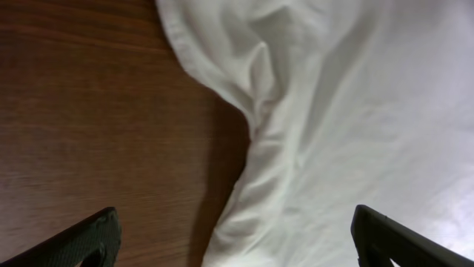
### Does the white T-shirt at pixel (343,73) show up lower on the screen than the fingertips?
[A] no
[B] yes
[A]

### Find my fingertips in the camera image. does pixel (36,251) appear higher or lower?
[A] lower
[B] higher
[A]

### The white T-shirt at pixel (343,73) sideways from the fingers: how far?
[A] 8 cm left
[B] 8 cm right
[B]

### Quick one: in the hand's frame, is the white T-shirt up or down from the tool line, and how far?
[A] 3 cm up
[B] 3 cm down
[A]

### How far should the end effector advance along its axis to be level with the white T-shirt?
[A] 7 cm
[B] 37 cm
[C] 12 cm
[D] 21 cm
[C]

